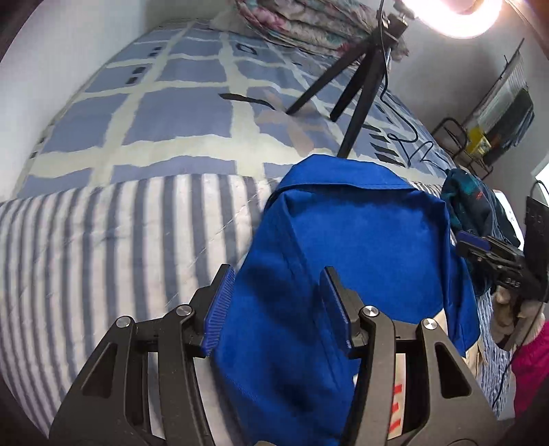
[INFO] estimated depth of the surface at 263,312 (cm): 11.7
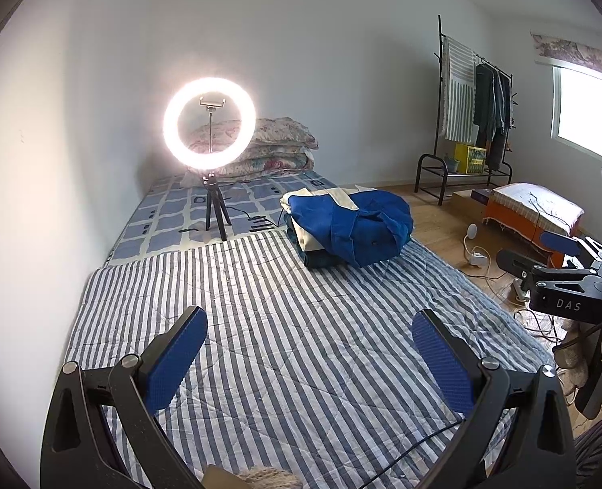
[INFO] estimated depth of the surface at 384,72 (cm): 169.4
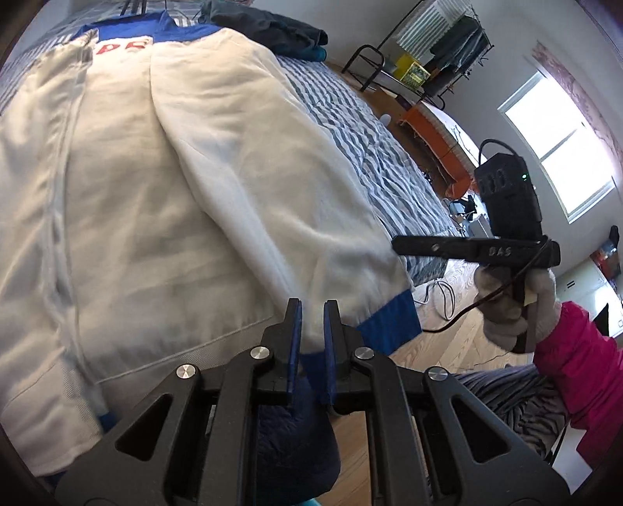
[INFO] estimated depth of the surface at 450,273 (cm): 103.2
